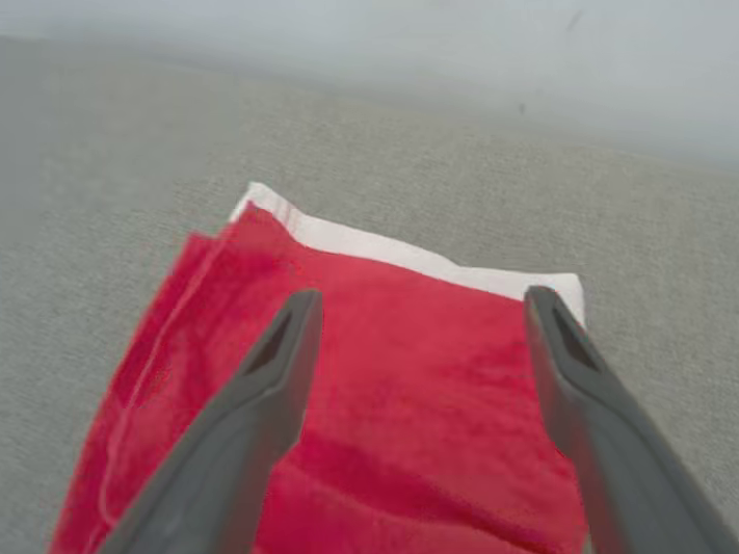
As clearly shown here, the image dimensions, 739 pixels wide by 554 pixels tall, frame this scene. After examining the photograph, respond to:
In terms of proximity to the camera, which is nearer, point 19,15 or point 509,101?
point 509,101

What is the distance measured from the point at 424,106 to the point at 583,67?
0.490 ft

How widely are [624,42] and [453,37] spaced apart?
13.1cm

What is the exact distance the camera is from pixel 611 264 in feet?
0.76

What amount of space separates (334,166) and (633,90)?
25.3 centimetres

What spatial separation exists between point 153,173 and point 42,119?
0.11 meters

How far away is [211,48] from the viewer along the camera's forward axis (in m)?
0.53

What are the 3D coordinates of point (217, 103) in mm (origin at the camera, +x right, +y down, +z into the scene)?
(-95, -111, 342)

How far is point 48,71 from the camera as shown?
38.7 cm

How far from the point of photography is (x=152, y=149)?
319mm

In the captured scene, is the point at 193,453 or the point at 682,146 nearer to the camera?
the point at 193,453

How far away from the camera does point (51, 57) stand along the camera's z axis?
1.309 feet

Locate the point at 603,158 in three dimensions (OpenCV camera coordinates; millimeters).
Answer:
(135, -69, 280)

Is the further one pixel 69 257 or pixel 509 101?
pixel 509 101

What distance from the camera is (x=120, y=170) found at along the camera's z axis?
31.1cm

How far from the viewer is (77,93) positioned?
36.4 centimetres

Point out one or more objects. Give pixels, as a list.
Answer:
- garment (397, 459)

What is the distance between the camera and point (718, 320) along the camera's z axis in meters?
0.21
